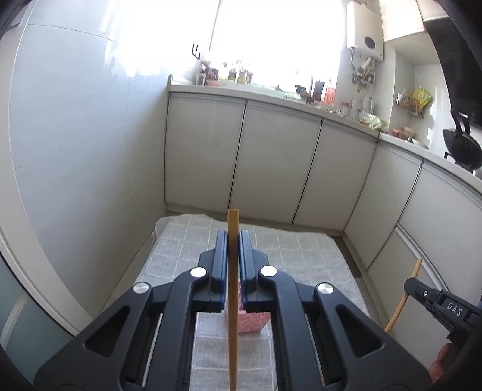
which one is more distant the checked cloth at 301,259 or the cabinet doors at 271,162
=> The cabinet doors.
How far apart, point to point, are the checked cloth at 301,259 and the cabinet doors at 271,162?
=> Approx. 0.546 m.
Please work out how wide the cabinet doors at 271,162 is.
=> Approx. 0.383 m.
